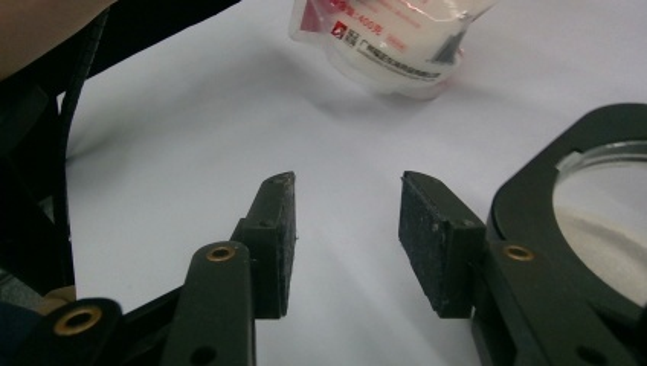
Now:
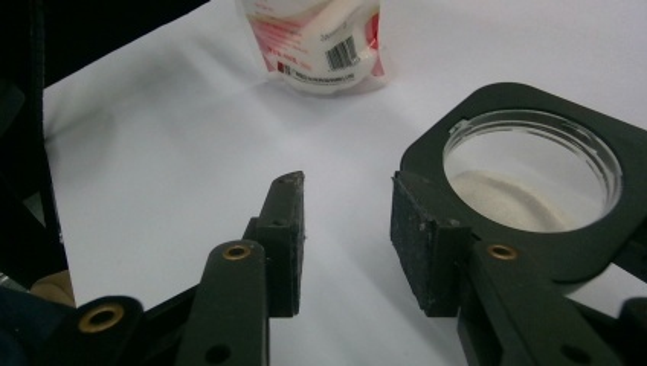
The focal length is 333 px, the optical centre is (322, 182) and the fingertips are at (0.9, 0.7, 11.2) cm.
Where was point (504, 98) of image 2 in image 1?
[630, 126]
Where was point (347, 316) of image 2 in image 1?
out of view
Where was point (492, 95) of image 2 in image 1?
[614, 120]
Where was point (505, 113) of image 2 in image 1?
[634, 146]
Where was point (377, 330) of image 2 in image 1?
out of view
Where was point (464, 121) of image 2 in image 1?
[578, 153]
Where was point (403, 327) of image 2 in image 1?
out of view
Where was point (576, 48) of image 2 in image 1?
out of view
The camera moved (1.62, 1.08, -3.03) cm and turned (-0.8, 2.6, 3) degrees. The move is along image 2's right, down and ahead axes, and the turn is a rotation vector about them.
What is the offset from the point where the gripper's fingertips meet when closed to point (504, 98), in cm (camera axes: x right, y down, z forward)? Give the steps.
In image 1: (630, 126)
Lens distortion: small
With the camera's turn undone = (630, 126) rotated by (0.8, -2.6, -3) degrees = (601, 108)
Shift in x = 601 - 504 = 97 px
Pixels from centre = 601 - 322 = 279 px
Depth = (focal length * move right - pixels from centre * move ahead) / shift = (333 * 1.62 - 279 * (-3.03)) / 97 = (539.46 - (-845.37)) / 97 = 1384.83 / 97 = 14.3 cm
Right of the camera = (x - centre x) * depth / focal length = (504 - 322) * 14.3 / 333 = 7.8 cm
Down from the camera = (y - centre y) * depth / focal length = (98 - 182) * 14.3 / 333 = -3.6 cm
From the fingertips = (right, down, depth) - fingertips = (7.8, -3.6, 14.3) - (0.9, 0.7, 11.2) = (6.9, -4.3, 3.1) cm
Would the fingertips close on that exact spot? no
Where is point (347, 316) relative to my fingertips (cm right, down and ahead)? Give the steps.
In image 1: out of view, so can't triangulate
Depth: about 18.1 cm
Right of the camera = (x - centre x) * depth / focal length = (347 - 322) * 18.1 / 333 = 1.4 cm
Down from the camera = (y - centre y) * depth / focal length = (316 - 182) * 18.1 / 333 = 7.3 cm
From the fingertips = (right, down, depth) - fingertips = (1.4, 7.3, 18.1) - (0.9, 0.7, 11.2) = (0.5, 6.6, 6.9) cm
Would the fingertips close on that exact spot? no
